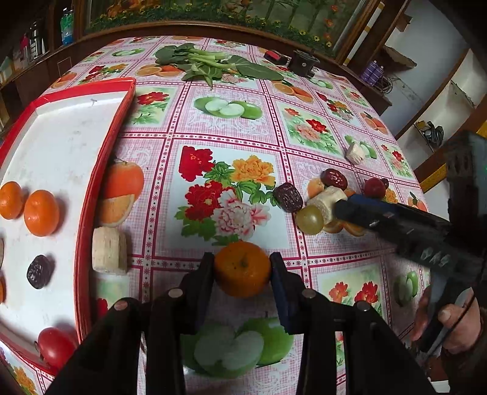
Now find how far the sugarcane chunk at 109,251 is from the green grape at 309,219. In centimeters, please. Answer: 14.5 cm
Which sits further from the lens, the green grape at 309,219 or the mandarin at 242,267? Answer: The green grape
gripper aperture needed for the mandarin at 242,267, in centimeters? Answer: 3.2 cm
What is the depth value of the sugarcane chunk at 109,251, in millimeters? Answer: 90 mm
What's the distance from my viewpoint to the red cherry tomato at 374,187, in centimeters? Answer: 19.3 cm
